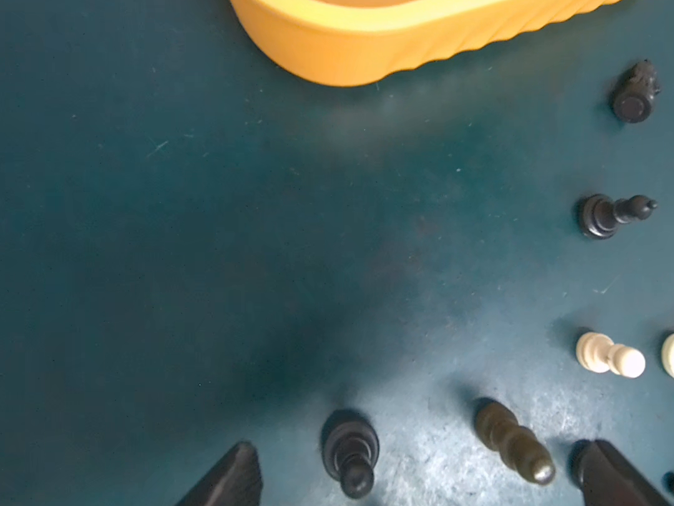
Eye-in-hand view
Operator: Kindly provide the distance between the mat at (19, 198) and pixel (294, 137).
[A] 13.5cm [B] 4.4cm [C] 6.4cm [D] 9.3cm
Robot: D
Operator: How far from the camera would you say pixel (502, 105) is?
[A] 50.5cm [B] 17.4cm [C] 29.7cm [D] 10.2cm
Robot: B
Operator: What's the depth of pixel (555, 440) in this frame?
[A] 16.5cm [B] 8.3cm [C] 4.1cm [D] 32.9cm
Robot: A
